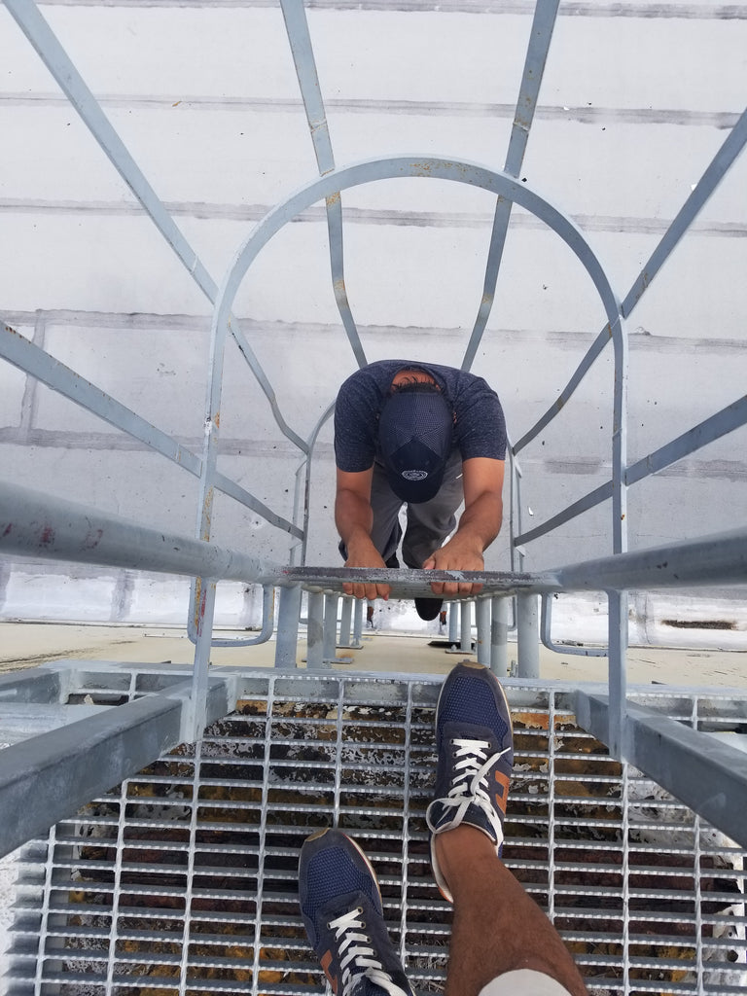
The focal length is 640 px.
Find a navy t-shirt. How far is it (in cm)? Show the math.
Position in the image: (374, 391)
Opposite edges: (335, 413), (502, 411)
Size in pixels = sqrt((502 - 335)^2 + (413 - 411)^2) = 167 px
True size ≈ 43.4 cm
Distance from the camera = focal length * true size / size in pixels = 640 * 43.4 / 167 = 166.3 cm
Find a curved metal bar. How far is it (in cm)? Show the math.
Position in the image: (502, 192)
Opposite edges: (311, 182), (624, 368)
Size in pixels = sqrt((624 - 311)^2 + (368 - 182)^2) = 364 px
True size ≈ 71.4 cm
Distance from the camera = focal length * true size / size in pixels = 640 * 71.4 / 364 = 125.5 cm
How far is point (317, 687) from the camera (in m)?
1.278
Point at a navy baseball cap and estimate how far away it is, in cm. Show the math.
Position in the image: (415, 442)
Opposite edges: (414, 503), (417, 384)
Size in pixels = sqrt((417 - 414)^2 + (503 - 384)^2) = 119 px
True size ≈ 26.9 cm
Distance from the camera = focal length * true size / size in pixels = 640 * 26.9 / 119 = 144.7 cm
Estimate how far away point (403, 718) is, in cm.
130.1
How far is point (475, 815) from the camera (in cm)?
113.6
